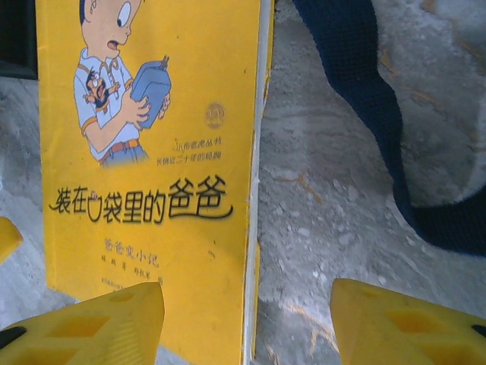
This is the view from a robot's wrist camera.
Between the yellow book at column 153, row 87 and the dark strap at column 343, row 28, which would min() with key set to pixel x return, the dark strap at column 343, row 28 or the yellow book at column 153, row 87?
The yellow book
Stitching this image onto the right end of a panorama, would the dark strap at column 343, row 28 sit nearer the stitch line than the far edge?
No
